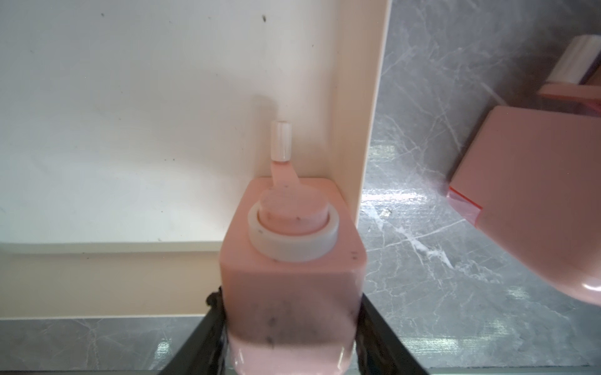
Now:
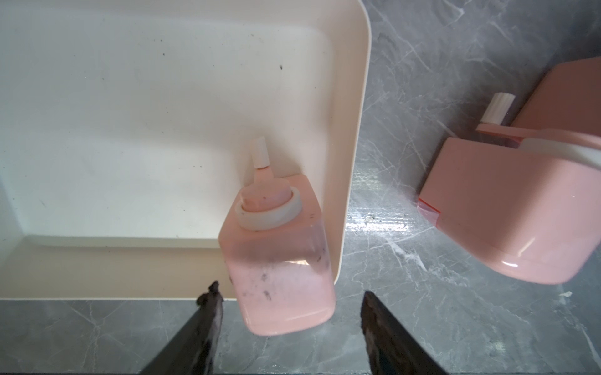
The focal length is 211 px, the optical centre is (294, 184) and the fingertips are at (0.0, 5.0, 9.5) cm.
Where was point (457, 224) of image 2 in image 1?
[507, 226]
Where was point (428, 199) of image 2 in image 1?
[463, 189]
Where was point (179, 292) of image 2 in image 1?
[172, 305]
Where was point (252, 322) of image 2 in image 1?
[244, 366]
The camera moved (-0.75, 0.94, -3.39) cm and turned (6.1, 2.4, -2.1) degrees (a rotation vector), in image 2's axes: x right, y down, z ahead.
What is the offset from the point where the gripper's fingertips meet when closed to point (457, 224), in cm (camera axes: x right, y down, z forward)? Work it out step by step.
In image 1: (507, 226)
Lens distortion: small
With the camera's turn undone = (507, 226) rotated by (-6.1, -2.4, 2.1) degrees = (494, 255)
Shift in x = 494 - 457 = 37 px
Pixels from centre = 494 - 294 = 200 px
Depth = (focal length · move right - pixels from centre · move ahead) / shift = (211 · (-0.75) - 200 · (-3.39)) / 37 = (-158.25 - (-678)) / 37 = 519.75 / 37 = 14.0 cm
Right of the camera ≈ 10.8 cm
Down from the camera ≈ 2.5 cm
From the fingertips = (right, down, depth) - fingertips = (10.8, 2.5, 14.0) - (0.0, 5.0, 9.5) = (10.8, -2.5, 4.5) cm
Between the fingers? no
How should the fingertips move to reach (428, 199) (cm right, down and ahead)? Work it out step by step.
In image 1: (463, 189)
Lens distortion: small
With the camera's turn undone = (463, 189) rotated by (-6.1, -2.4, 2.1) degrees = (450, 217)
Shift in x = 450 - 428 = 22 px
Pixels from centre = 450 - 294 = 156 px
Depth = (focal length · move right - pixels from centre · move ahead) / shift = (211 · (-0.75) - 156 · (-3.39)) / 22 = (-158.25 - (-528.84)) / 22 = 370.59 / 22 = 16.8 cm
Right of the camera = (x - centre x) · depth / focal length = (428 - 294) · 16.8 / 211 = 10.7 cm
Down from the camera = (y - centre y) · depth / focal length = (199 - 184) · 16.8 / 211 = 1.2 cm
From the fingertips = (right, down, depth) - fingertips = (10.7, 1.2, 16.8) - (0.0, 5.0, 9.5) = (10.7, -3.8, 7.3) cm
Between the fingers? no
